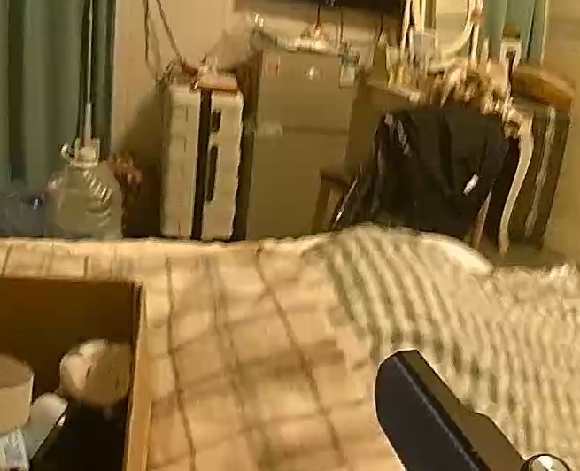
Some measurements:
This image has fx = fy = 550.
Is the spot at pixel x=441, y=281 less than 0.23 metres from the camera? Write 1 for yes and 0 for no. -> 0
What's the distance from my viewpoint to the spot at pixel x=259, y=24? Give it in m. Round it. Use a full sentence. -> The distance from the camera to the spot at pixel x=259, y=24 is 2.2 metres.
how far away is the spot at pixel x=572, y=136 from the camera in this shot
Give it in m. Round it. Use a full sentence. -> The spot at pixel x=572, y=136 is at a depth of 2.6 metres.
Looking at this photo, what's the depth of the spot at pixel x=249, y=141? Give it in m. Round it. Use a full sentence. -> Looking through the camera, the spot at pixel x=249, y=141 is about 2.1 metres away.
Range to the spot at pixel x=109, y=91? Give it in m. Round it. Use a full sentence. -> The estimated depth of the spot at pixel x=109, y=91 from the camera is 2.1 metres.
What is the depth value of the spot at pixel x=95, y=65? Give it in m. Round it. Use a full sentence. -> Relative to the camera, the spot at pixel x=95, y=65 sits at a depth of 2.1 metres.
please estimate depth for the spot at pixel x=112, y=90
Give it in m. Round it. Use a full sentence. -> The spot at pixel x=112, y=90 has a depth from the camera of 2.1 metres.
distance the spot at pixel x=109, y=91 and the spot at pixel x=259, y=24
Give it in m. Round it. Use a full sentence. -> Measured point to point, the spot at pixel x=109, y=91 and the spot at pixel x=259, y=24 are 0.7 metres apart.
